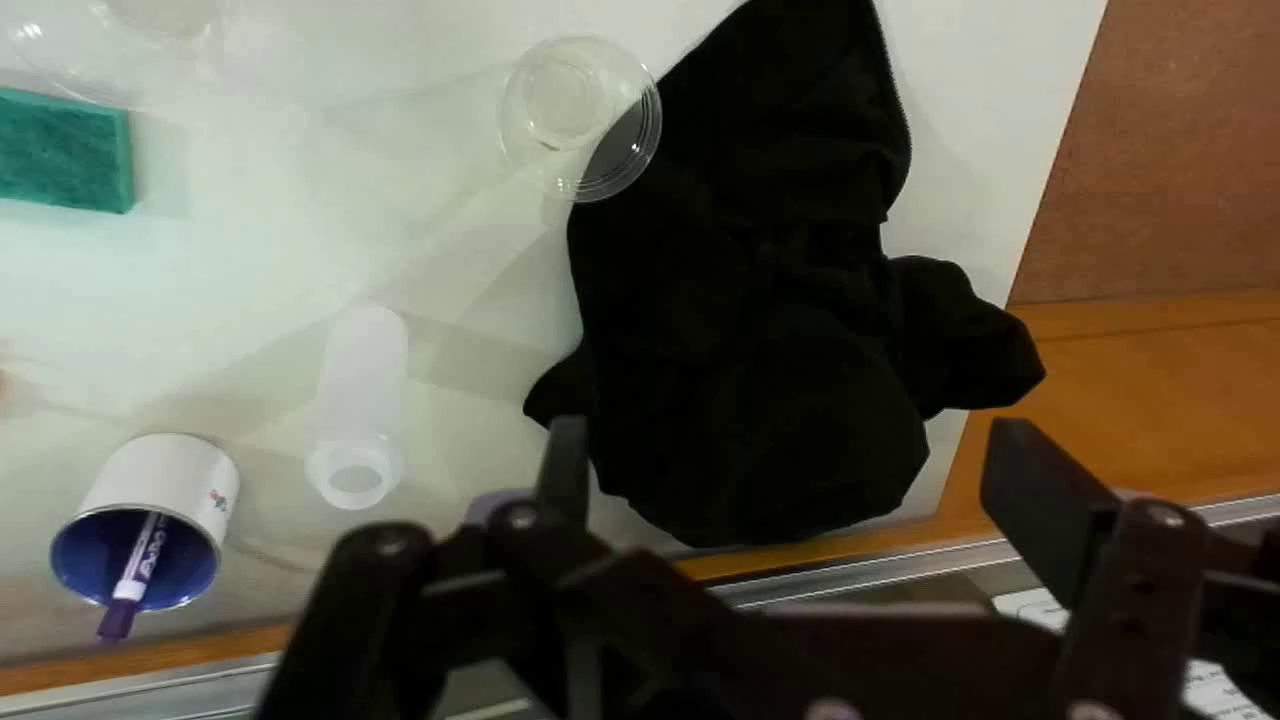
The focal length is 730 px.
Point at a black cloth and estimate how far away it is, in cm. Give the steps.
Location: (766, 363)
Edges: (655, 158), (923, 462)
Apparent size = sqrt((923 - 655)^2 + (462 - 158)^2) = 405 px
Actual size: about 30.1 cm
Depth = focal length * actual size / apparent size = 730 * 30.1 / 405 = 54.3 cm
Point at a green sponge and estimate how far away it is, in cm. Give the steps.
Location: (64, 136)
Edges: (59, 205), (73, 101)
Apparent size = sqrt((73 - 59)^2 + (205 - 101)^2) = 105 px
Actual size: about 6.3 cm
Depth = focal length * actual size / apparent size = 730 * 6.3 / 105 = 43.8 cm
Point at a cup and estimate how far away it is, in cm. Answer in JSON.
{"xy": [171, 476], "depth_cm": 51.6}
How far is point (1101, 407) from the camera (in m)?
1.322
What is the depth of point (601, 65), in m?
0.486
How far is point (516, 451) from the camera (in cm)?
64.2
